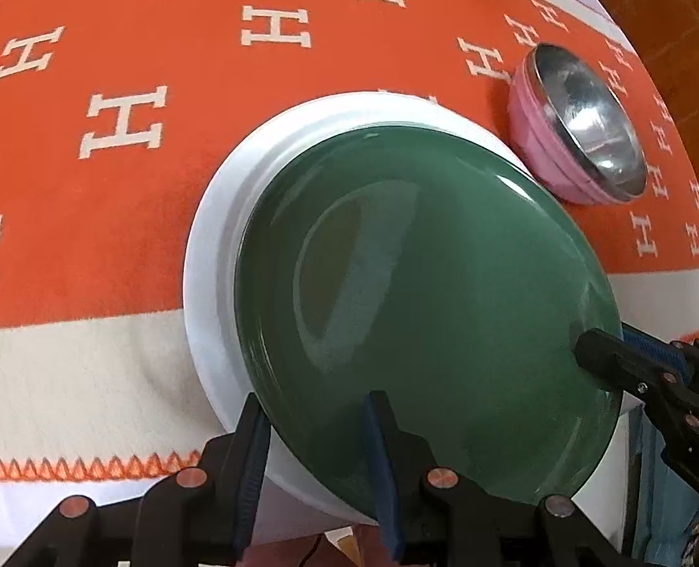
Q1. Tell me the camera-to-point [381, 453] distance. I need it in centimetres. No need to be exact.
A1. 9 cm

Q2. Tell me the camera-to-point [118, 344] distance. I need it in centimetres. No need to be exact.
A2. 15 cm

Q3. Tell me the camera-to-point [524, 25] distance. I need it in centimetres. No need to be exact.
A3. 33 cm

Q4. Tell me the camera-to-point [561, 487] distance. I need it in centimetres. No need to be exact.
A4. 13 cm

